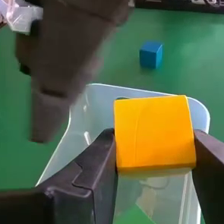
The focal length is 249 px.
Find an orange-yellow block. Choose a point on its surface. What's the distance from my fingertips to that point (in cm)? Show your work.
Where the fingertips would meet: at (157, 140), depth ≈ 10.9 cm
Orange-yellow block: at (154, 140), depth ≈ 9.4 cm
Ahead = object depth − fingertip depth = 9.4 − 10.9 = -1.5 cm
Right of the fingertips ≈ -0.3 cm
Down from the fingertips ≈ -0.2 cm
Total distance = √(ahead² + right² + down²) = √((-1.5)² + (-0.3)² + (-0.2)²) = 1.5 cm
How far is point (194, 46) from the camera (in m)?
0.443
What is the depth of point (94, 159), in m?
0.075
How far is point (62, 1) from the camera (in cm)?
9.3
